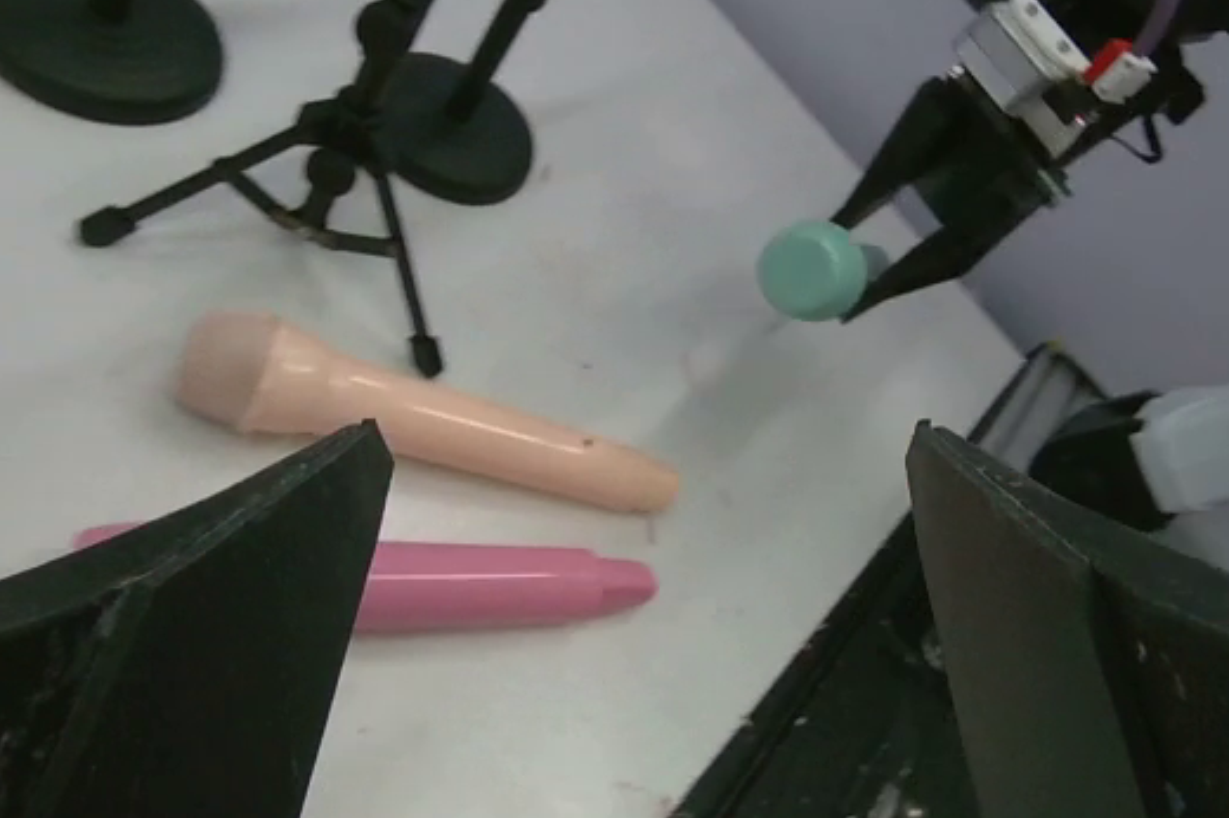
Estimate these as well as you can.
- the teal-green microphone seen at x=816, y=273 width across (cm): 4.3
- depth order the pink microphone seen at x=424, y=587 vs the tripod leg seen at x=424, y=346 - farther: tripod leg
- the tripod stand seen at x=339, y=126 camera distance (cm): 38.5
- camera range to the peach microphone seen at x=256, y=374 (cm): 35.9
